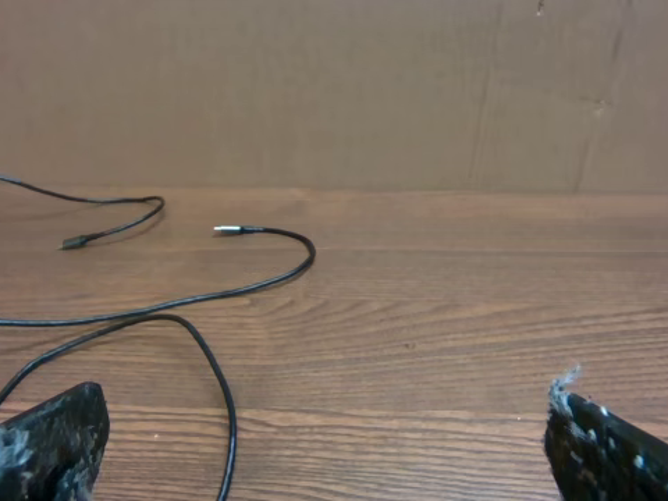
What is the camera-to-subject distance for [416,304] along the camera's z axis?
39.9cm

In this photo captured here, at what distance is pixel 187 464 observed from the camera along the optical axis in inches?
10.42

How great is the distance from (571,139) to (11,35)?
27.75 inches

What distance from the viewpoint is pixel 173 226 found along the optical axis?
52.5 cm

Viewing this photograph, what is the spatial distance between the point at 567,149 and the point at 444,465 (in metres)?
0.477

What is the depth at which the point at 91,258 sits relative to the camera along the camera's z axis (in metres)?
0.464

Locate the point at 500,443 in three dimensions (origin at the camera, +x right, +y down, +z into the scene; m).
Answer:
(0.103, 0.119, 0.277)

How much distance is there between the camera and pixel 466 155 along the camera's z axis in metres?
0.595

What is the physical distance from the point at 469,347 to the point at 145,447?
9.36 inches

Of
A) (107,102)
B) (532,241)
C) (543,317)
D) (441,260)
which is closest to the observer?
(543,317)

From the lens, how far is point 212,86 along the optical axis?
0.561 m

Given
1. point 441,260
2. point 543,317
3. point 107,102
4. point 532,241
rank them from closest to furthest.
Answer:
point 543,317 < point 441,260 < point 532,241 < point 107,102

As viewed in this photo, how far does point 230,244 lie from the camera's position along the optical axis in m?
0.489

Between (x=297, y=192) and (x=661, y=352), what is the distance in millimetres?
431

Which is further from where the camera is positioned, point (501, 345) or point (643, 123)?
point (643, 123)

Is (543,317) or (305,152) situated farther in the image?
(305,152)

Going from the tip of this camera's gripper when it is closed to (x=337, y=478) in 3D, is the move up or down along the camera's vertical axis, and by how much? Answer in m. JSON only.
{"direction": "down", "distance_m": 0.096}

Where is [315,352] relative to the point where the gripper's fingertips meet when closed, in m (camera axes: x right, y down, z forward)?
(-0.013, 0.044, 0.251)

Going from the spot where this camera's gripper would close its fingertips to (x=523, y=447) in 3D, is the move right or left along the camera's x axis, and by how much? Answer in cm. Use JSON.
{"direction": "right", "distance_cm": 11.7}

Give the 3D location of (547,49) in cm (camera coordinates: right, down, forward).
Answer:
(25.2, -23.7, 52.9)

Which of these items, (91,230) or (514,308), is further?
(91,230)

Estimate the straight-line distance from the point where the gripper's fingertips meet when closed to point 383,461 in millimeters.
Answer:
197

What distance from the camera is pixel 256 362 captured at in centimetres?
33.5

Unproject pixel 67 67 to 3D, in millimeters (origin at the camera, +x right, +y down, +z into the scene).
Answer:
(-331, -227, 556)

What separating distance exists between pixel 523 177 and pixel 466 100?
5.29 inches

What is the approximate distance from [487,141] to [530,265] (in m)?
0.204

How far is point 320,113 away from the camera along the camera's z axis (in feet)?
1.882
